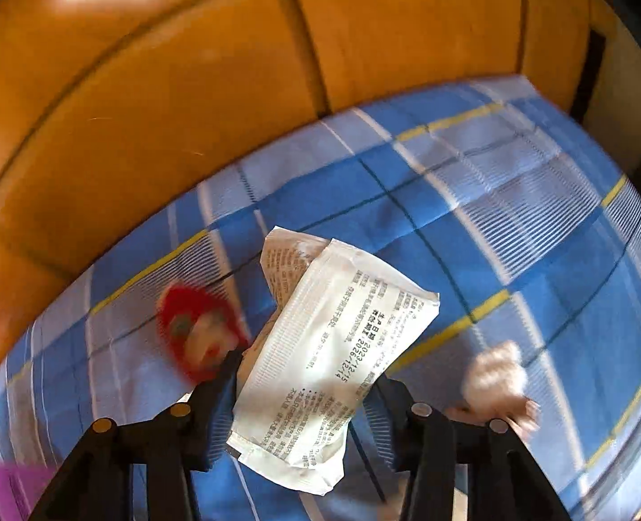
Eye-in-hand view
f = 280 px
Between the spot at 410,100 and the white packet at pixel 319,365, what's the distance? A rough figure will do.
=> Around 0.29 m.
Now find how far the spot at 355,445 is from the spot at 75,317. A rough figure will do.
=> Around 0.32 m.
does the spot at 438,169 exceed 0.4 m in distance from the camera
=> Nope.
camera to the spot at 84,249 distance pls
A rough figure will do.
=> Around 0.25 m.
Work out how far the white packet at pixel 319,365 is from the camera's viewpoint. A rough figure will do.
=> Around 0.09 m.
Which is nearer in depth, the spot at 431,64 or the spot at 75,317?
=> The spot at 75,317.
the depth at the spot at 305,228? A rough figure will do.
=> Around 0.21 m.
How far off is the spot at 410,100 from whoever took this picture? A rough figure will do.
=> Around 0.26 m.
